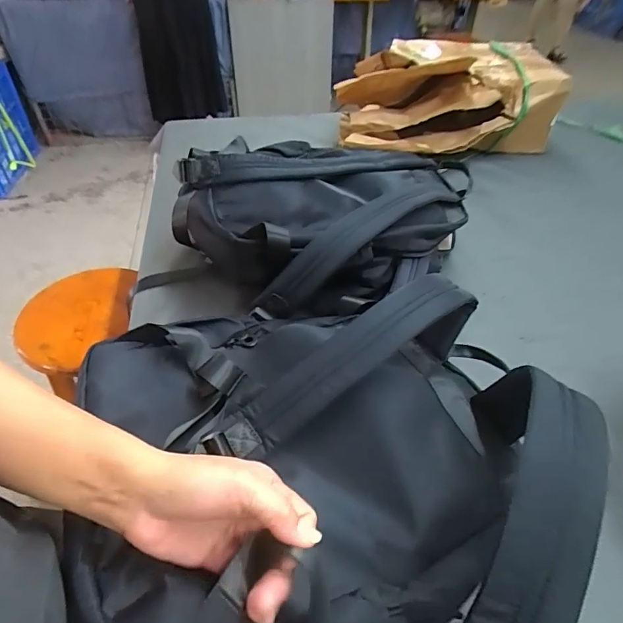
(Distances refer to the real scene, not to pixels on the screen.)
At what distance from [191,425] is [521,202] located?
0.726 m

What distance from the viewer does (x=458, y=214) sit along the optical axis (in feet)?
1.993

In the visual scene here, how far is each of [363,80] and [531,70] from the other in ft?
1.041

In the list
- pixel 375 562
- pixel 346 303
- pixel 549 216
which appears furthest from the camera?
pixel 549 216

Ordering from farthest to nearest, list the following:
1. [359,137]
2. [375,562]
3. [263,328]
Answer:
[359,137] > [263,328] > [375,562]

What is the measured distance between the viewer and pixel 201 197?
62.0 centimetres

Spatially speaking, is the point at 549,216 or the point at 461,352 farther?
the point at 549,216

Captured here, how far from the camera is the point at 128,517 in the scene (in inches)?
9.76

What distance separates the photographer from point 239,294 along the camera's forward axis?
23.27 inches

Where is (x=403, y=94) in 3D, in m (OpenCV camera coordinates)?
(0.196, -0.463, 0.935)

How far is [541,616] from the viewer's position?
0.714ft

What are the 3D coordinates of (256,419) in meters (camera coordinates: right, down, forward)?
(-0.046, 0.091, 0.370)

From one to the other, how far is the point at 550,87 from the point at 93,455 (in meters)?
0.955

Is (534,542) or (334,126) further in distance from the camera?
(334,126)

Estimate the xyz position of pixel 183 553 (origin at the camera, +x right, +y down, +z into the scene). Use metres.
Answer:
(-0.076, 0.144, 0.261)

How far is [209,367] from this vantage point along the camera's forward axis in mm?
385

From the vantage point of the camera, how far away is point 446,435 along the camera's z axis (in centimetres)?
39.3

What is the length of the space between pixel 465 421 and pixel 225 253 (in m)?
0.353

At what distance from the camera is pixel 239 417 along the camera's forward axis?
1.211 feet

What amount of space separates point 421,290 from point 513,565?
9.74 inches

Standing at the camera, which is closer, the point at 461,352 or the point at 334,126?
the point at 461,352

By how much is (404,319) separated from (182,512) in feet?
0.813

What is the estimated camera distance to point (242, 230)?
1.664ft
